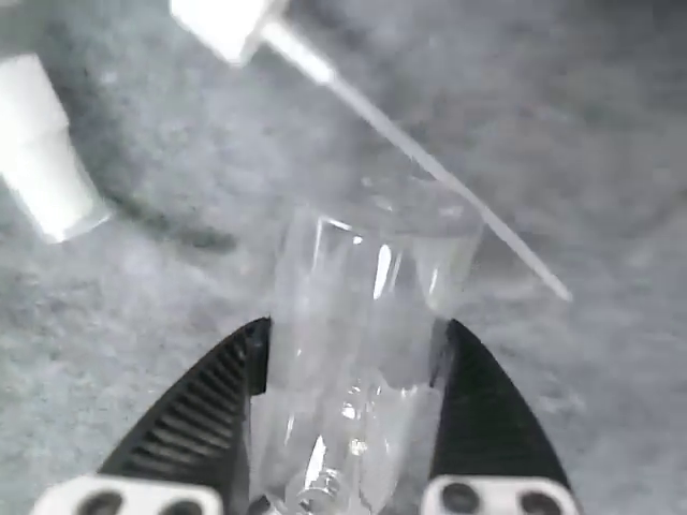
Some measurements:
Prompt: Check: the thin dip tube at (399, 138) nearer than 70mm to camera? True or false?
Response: false

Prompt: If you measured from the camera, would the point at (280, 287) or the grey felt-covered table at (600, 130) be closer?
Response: The grey felt-covered table at (600, 130).

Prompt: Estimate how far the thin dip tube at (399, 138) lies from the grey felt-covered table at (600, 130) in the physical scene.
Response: About 51mm apart.

